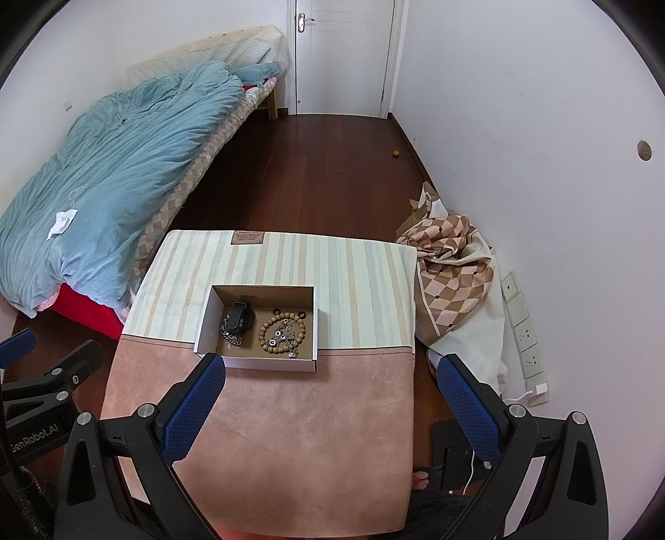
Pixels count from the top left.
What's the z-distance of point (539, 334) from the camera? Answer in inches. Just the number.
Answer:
21.9
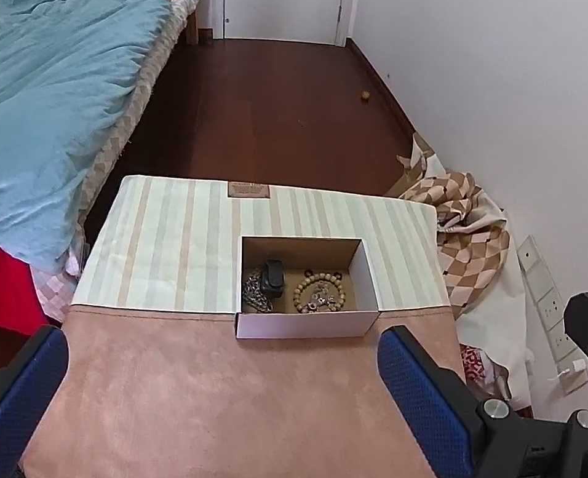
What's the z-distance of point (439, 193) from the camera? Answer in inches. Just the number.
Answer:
39.8
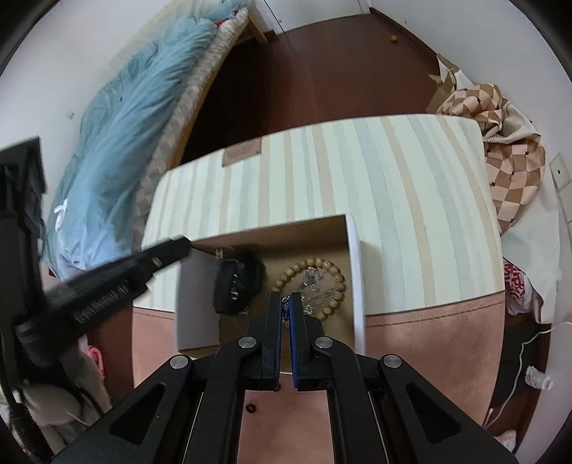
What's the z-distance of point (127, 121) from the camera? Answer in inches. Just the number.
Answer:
15.9
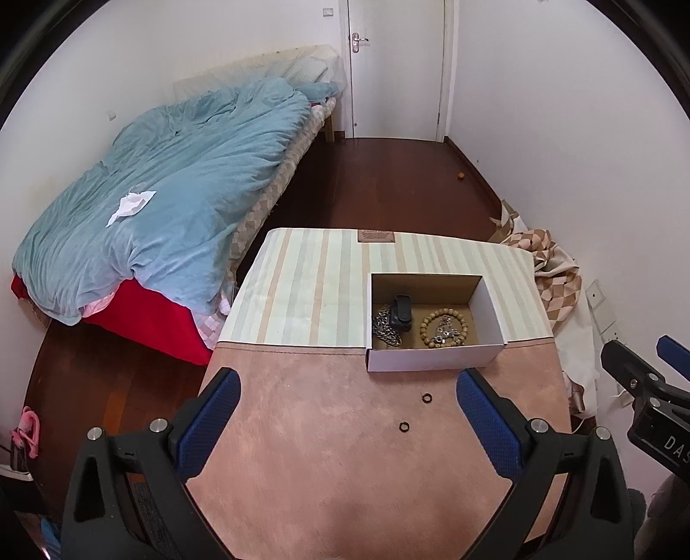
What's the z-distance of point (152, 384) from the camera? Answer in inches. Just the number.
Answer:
29.7
